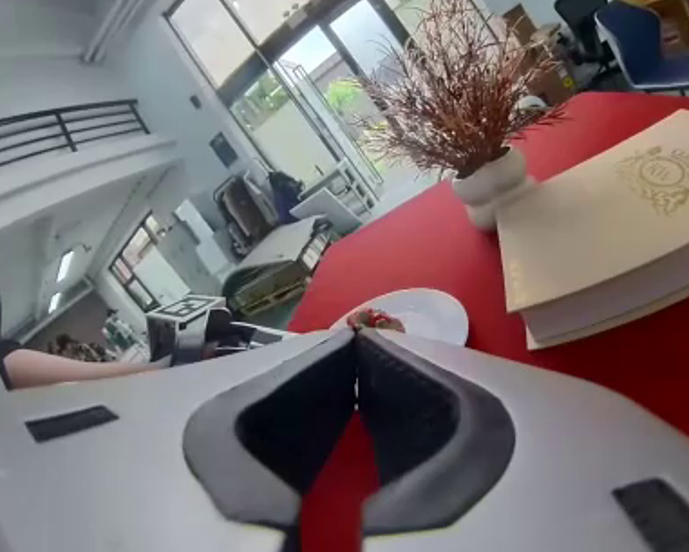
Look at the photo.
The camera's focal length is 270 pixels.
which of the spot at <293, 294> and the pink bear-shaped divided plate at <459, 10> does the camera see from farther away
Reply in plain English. I don't see the pink bear-shaped divided plate anywhere in the frame.
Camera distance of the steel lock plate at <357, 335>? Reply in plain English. I can't answer that: there isn't a steel lock plate in the photo.
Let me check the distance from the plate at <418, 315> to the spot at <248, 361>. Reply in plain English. It's about 22 centimetres.
